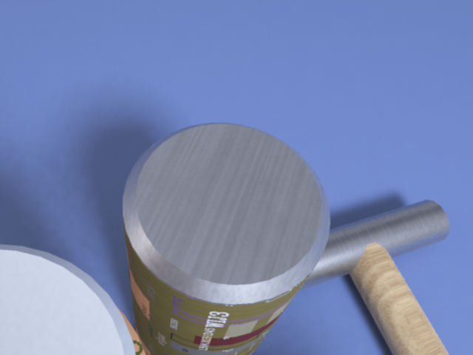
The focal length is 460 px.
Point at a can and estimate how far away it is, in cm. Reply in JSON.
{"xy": [219, 237], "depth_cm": 13.3}
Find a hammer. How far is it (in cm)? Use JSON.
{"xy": [380, 276], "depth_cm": 24.3}
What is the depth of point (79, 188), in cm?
27.4
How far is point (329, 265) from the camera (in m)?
0.244
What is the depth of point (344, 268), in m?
0.248
